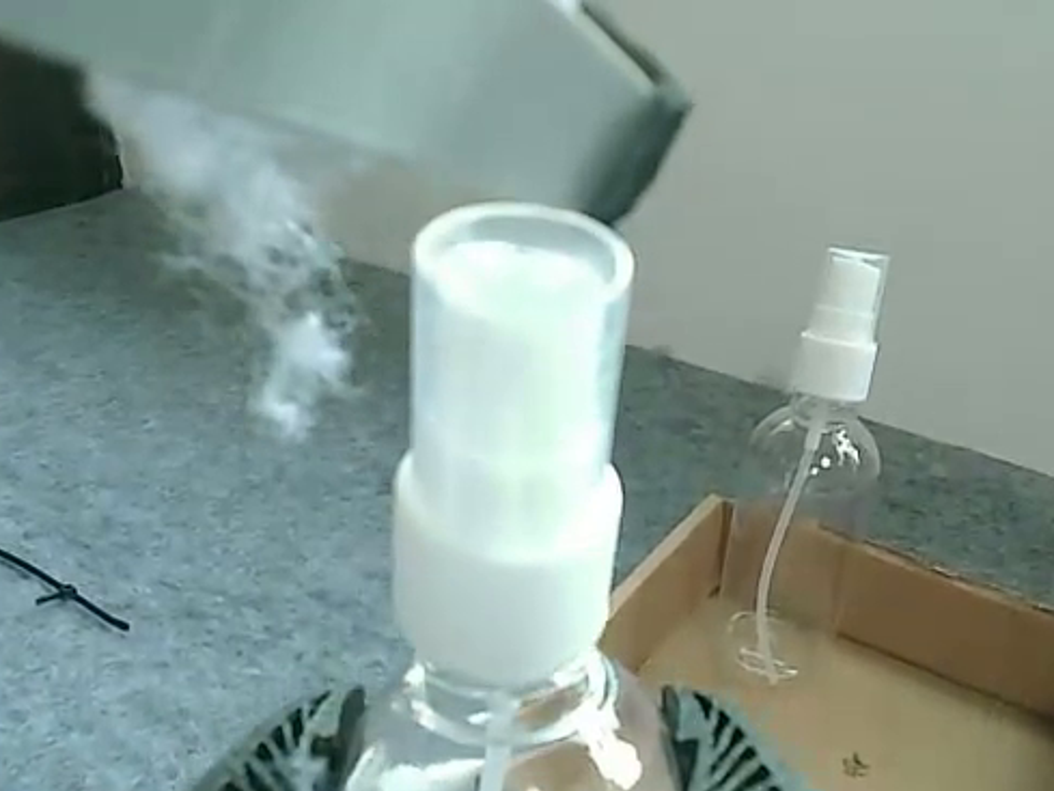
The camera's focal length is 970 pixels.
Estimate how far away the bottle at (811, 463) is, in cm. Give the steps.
Physical size ≈ 14.4 cm
Edges: (753, 675), (869, 253)
Size in the image = sqrt((869 - 753)^2 + (675 - 253)^2) = 438 px
Distance = focal length * physical size / size in the image = 970 * 14.4 / 438 = 31.9 cm
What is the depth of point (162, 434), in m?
0.45
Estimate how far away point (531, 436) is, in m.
0.08
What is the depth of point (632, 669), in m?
0.33
